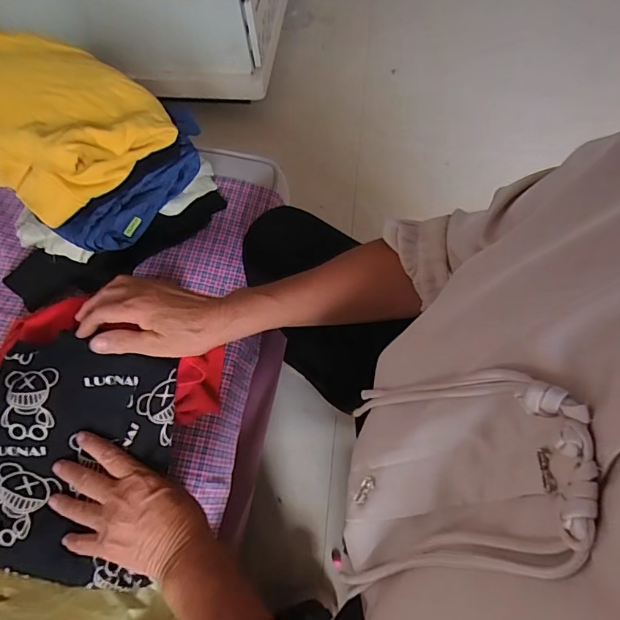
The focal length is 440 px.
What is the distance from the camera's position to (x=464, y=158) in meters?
1.192

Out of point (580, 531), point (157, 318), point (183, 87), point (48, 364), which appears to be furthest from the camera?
point (183, 87)

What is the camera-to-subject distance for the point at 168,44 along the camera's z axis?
1.066 meters

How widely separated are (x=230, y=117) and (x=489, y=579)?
4.290ft

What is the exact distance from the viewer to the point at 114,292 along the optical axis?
1.397 ft

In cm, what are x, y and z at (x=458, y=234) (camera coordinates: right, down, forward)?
(11.5, -5.9, 33.6)

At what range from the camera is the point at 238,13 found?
3.320ft

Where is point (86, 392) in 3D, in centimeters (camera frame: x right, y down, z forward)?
(-22.5, 8.2, 44.6)

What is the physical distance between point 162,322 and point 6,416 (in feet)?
0.639

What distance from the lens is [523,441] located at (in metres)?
0.211

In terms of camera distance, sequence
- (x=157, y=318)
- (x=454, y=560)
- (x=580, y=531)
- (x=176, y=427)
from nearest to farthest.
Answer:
1. (x=580, y=531)
2. (x=454, y=560)
3. (x=157, y=318)
4. (x=176, y=427)

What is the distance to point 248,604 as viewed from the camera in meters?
0.357

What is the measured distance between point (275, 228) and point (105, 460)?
11.99 inches

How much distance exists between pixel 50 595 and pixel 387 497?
1.261ft

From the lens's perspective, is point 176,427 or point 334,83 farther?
point 334,83

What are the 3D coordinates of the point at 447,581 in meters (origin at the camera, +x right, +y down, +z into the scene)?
(0.063, 0.124, 0.211)

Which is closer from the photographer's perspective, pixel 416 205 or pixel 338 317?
pixel 338 317

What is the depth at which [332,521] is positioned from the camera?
0.846 meters

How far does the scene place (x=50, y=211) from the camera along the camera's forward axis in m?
0.441

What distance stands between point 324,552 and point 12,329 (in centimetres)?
63.7

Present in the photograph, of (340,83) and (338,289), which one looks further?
(340,83)

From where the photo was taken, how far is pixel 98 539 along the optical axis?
0.401 m

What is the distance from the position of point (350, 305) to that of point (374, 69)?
1.199 meters
